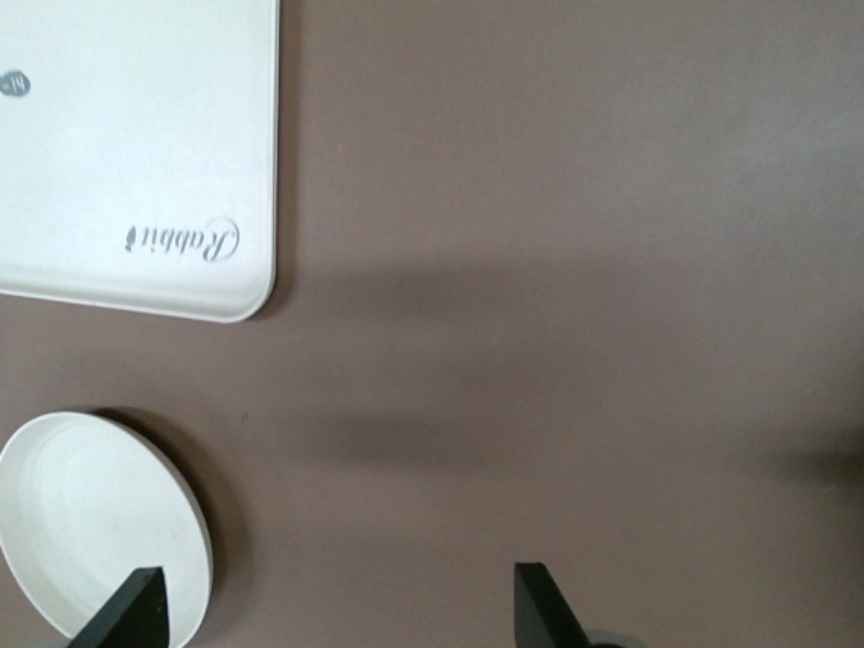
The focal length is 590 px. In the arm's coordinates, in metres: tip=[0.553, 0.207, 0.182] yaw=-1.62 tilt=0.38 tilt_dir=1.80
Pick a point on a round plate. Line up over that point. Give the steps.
Round plate: pixel (93, 506)
Where the gripper would land: (474, 398)
Offset right in the picture ≈ -0.291 m
Offset up in the picture ≈ -0.111 m
Picture right, in the arm's axes = (cos(yaw), sin(yaw)) = (cos(-1.62), sin(-1.62)) = (-0.049, -0.999)
Picture up, in the arm's axes = (-sin(yaw), cos(yaw)) = (0.999, -0.049)
Move = offset right · picture right + offset up · picture up = -0.291 · (-0.049, -0.999) + (-0.111) · (0.999, -0.049) = (-0.097, 0.296) m
Goal = tip + move = (0.553, 0.207) + (-0.097, 0.296) = (0.456, 0.503) m
Length of the move = √((-0.097)² + 0.296²) = 0.311 m
Lined up to begin with (within 0.02 m)? 0.311 ≥ 0.02, so no
